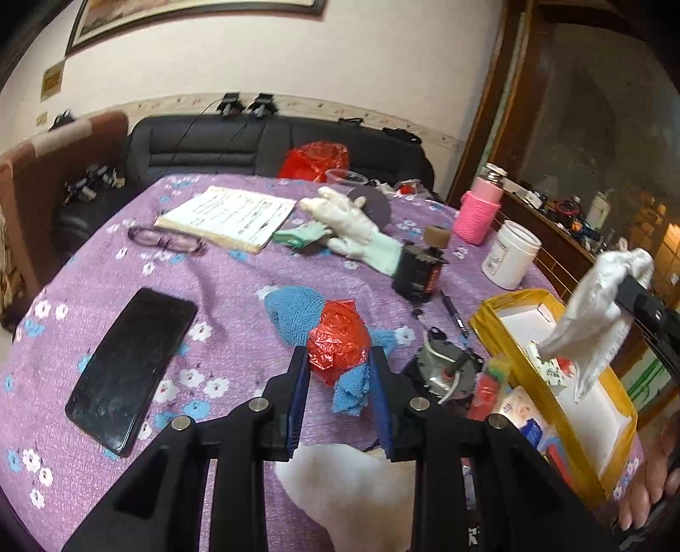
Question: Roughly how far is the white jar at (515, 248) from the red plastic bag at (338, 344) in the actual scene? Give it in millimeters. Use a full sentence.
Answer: The distance of the white jar at (515, 248) from the red plastic bag at (338, 344) is about 405 mm.

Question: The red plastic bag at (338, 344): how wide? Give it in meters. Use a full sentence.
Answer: The physical width of the red plastic bag at (338, 344) comes out to 0.030 m.

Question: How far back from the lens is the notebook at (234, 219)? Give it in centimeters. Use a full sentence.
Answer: The z-distance from the camera to the notebook at (234, 219) is 38.2 cm.

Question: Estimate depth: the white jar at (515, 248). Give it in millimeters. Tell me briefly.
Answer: The white jar at (515, 248) sits 369 mm from the camera.

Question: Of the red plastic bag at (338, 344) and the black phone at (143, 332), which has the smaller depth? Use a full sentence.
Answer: Of the red plastic bag at (338, 344) and the black phone at (143, 332), nearest the camera position is the red plastic bag.

